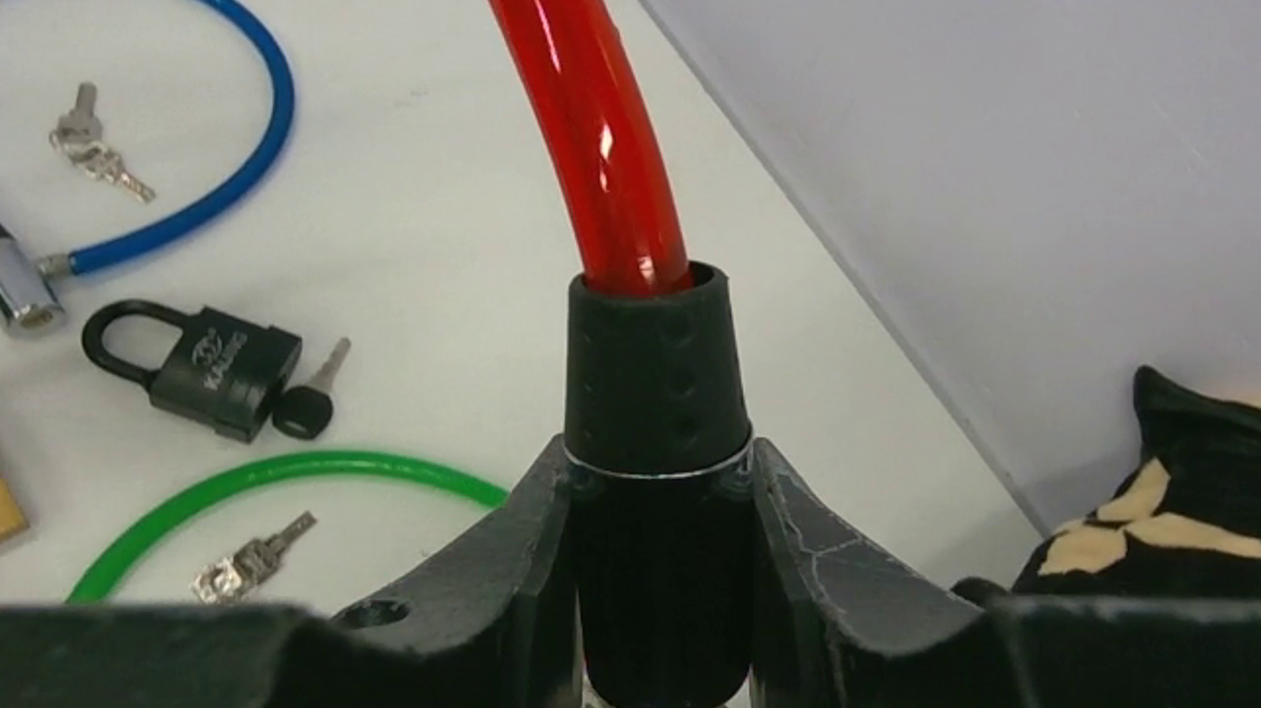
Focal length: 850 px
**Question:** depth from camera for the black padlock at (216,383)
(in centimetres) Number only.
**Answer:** 38.8

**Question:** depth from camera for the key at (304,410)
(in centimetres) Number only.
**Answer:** 41.9

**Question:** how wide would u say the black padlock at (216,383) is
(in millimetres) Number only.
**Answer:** 51

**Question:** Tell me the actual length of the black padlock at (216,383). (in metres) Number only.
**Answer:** 0.092

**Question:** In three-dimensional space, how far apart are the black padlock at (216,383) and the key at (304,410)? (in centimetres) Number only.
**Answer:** 4.4

